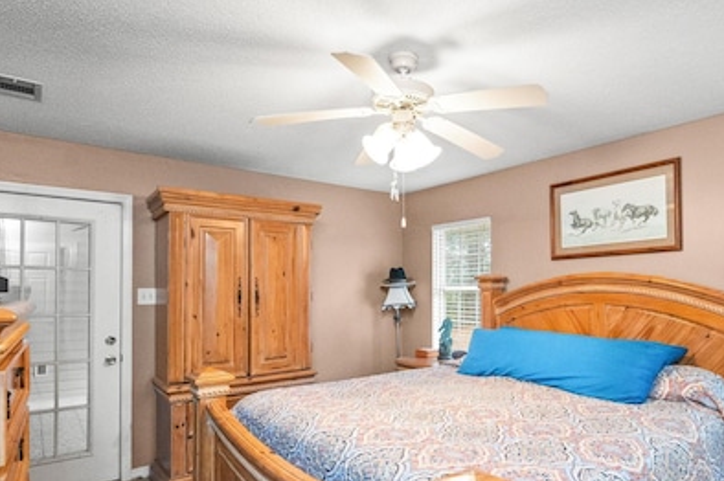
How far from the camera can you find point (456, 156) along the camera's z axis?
384 centimetres

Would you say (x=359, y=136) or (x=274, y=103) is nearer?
(x=274, y=103)

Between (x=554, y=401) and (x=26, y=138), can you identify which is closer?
(x=554, y=401)

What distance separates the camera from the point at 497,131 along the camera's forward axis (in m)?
3.22

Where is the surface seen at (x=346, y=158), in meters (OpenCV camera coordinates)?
(-0.09, -0.62, 3.99)

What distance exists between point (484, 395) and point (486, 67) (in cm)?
164

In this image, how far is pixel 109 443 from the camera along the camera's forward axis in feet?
12.4

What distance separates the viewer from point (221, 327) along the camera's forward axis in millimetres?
3742

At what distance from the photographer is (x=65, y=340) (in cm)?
374

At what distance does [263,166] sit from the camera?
4271mm

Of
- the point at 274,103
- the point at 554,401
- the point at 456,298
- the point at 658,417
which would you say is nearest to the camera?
the point at 658,417

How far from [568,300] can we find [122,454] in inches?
136

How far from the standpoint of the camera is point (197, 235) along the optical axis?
3.72 m

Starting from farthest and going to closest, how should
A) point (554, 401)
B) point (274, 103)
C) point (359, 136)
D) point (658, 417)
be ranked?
point (359, 136) > point (274, 103) > point (554, 401) > point (658, 417)

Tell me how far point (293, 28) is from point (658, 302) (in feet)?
8.38

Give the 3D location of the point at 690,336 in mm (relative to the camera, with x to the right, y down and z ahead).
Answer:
(1966, 573, 2665)

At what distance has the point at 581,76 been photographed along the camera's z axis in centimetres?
235

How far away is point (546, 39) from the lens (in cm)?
203

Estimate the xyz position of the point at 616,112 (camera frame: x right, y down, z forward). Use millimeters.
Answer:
(1488, -740, 2770)

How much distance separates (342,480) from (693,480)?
138 centimetres

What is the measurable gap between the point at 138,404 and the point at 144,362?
315 mm

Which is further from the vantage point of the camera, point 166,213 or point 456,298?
point 456,298

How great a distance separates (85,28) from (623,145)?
3.03 m
